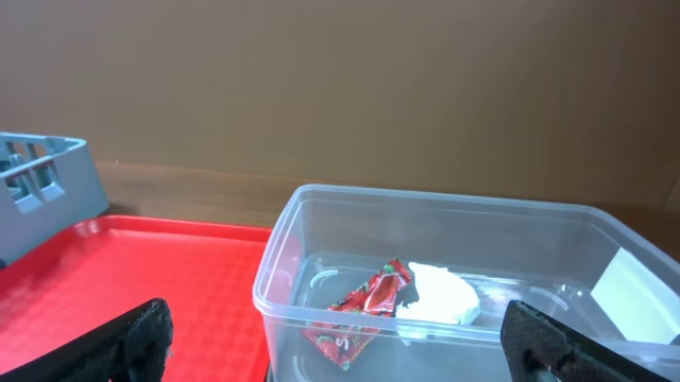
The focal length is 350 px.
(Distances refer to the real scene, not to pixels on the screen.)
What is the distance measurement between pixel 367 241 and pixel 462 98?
0.302 m

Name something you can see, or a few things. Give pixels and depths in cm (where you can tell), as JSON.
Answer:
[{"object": "wrapper", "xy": [356, 308]}, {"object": "tissue", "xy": [441, 297], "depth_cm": 30.7}]

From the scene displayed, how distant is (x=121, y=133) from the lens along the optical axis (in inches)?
24.31

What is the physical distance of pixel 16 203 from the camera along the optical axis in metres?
0.372

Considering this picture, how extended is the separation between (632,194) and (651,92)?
17.0 centimetres

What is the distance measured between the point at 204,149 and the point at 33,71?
31.1cm

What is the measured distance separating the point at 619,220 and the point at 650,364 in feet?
1.483

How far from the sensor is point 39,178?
0.403 m

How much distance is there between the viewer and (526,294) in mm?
367

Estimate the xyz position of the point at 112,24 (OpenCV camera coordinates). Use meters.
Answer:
(-0.355, -0.261, 0.539)

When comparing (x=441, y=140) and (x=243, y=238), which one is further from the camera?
(x=441, y=140)

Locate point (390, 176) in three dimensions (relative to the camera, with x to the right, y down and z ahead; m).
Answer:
(0.094, -0.023, 0.606)

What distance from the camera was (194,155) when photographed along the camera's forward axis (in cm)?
62.4

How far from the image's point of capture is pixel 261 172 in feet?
2.051

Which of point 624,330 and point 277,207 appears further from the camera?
point 277,207

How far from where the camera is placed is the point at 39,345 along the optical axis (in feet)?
0.936

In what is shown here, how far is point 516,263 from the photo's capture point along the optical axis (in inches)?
14.77

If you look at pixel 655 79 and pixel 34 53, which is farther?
pixel 34 53
